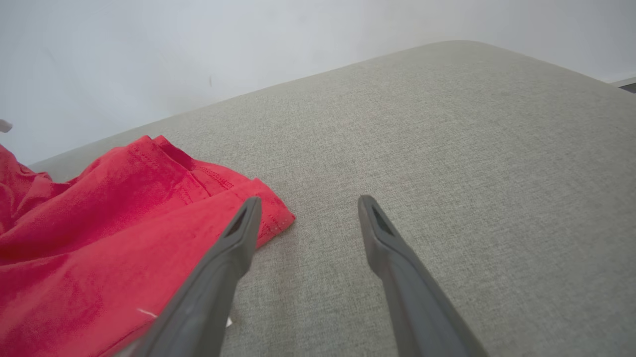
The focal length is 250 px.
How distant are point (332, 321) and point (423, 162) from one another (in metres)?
0.125

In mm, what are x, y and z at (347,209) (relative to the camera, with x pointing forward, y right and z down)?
(161, 18, 8)

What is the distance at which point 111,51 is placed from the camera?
1.507 feet

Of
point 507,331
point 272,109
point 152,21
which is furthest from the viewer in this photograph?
point 152,21

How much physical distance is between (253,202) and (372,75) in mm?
282

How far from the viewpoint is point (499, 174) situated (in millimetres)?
159

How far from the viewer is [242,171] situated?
207mm

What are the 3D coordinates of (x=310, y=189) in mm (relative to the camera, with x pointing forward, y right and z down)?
(179, -7, -5)

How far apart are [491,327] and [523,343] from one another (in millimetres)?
13

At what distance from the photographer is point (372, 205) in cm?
10.3

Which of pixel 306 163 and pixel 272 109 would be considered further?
pixel 272 109

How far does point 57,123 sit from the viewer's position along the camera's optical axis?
0.522m

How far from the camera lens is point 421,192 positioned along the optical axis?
0.160 meters

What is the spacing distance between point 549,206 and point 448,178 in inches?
2.22

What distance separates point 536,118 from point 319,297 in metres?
0.222

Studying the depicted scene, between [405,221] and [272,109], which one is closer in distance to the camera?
[405,221]

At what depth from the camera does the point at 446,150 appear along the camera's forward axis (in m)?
0.182

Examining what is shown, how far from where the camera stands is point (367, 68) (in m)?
0.345

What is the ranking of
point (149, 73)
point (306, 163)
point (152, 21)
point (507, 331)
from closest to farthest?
point (507, 331), point (306, 163), point (152, 21), point (149, 73)

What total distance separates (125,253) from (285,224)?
108mm

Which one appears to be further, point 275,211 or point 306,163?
point 306,163

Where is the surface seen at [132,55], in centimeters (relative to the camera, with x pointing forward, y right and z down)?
(47.2, -37.9, -28.5)

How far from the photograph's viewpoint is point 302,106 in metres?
0.279
